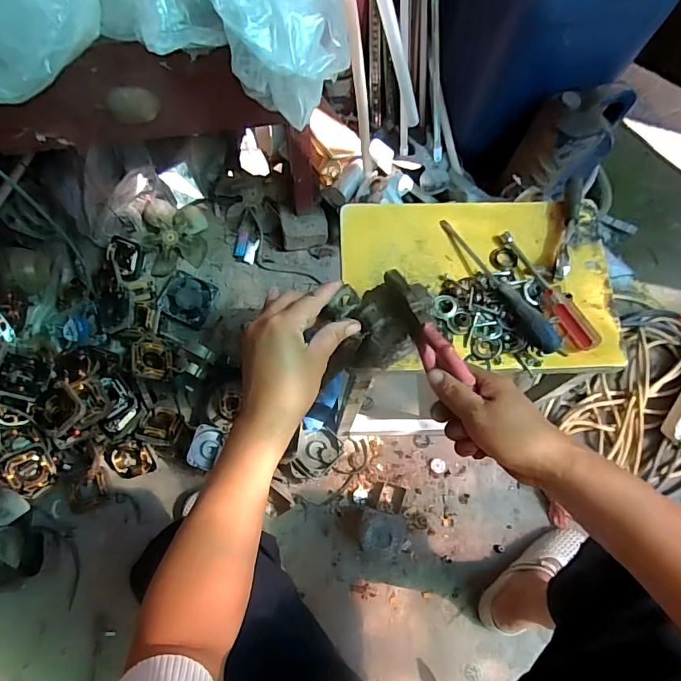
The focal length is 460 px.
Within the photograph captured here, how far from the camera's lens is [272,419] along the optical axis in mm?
359

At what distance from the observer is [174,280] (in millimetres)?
1048

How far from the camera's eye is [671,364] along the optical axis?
1061 mm

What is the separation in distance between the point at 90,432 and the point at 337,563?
543mm

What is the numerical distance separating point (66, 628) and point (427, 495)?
0.733 m

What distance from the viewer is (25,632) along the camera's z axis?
2.320ft

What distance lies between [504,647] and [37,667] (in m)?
0.855

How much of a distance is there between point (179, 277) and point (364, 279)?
603 mm

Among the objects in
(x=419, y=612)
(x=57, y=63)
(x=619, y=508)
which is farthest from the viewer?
(x=419, y=612)

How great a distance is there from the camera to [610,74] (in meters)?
1.023

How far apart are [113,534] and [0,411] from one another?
12.24 inches

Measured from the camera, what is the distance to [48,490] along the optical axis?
0.831 meters

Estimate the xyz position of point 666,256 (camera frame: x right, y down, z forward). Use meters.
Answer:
(0.793, -0.185, 1.266)

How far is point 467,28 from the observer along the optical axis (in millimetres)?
1033

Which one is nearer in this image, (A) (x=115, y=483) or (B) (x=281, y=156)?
(A) (x=115, y=483)

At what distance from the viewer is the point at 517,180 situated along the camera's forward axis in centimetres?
108.1

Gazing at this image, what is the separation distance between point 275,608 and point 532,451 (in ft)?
0.903

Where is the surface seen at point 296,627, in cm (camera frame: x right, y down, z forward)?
(-4.5, 28.8, 41.5)

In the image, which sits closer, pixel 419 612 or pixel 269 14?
pixel 269 14

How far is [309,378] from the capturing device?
1.250ft

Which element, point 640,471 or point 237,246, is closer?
point 640,471

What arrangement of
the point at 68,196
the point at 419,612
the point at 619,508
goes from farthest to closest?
1. the point at 68,196
2. the point at 419,612
3. the point at 619,508

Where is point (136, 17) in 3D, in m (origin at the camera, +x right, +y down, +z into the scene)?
(-0.165, -0.249, 0.399)
